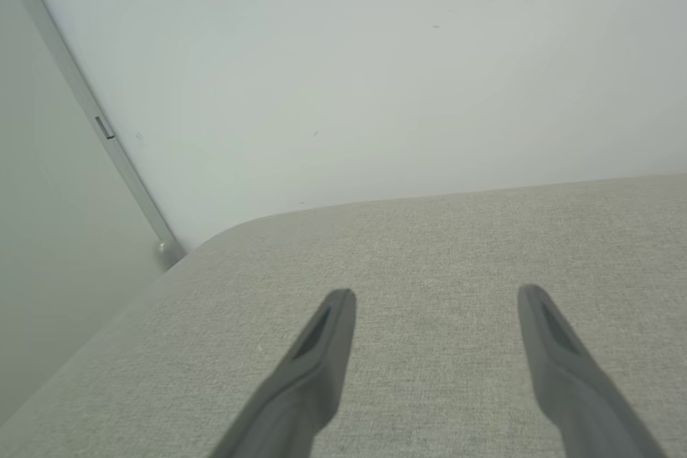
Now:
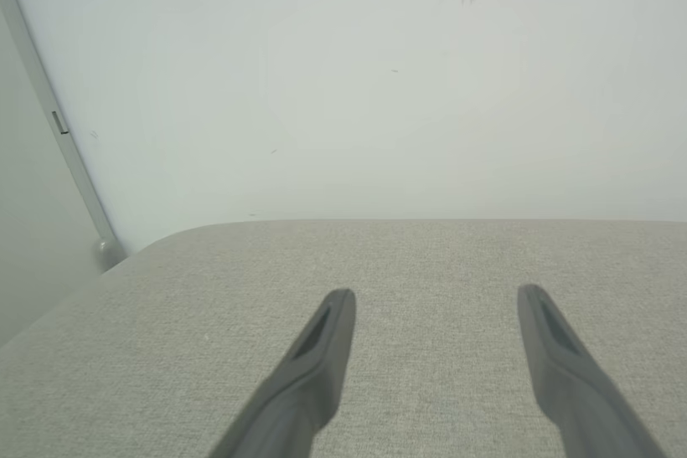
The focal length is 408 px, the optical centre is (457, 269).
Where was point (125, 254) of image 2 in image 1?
[184, 253]
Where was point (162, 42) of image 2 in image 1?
[190, 29]
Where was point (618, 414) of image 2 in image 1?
on the gripper
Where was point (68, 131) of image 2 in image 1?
[114, 136]
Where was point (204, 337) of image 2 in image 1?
[257, 348]
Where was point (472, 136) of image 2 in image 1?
[527, 92]
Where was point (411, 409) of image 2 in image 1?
[502, 432]
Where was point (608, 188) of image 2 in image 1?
out of view
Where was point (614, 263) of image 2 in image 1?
out of view
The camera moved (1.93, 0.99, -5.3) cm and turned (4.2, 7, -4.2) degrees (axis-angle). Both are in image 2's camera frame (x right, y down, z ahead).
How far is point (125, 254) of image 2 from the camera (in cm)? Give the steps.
Match in image 1: (184, 253)
Lens distortion: too large to triangulate
Estimated depth: about 79.1 cm
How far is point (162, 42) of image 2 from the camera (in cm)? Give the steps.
Match in image 1: (190, 29)
Lens distortion: too large to triangulate
Estimated depth: about 59.4 cm
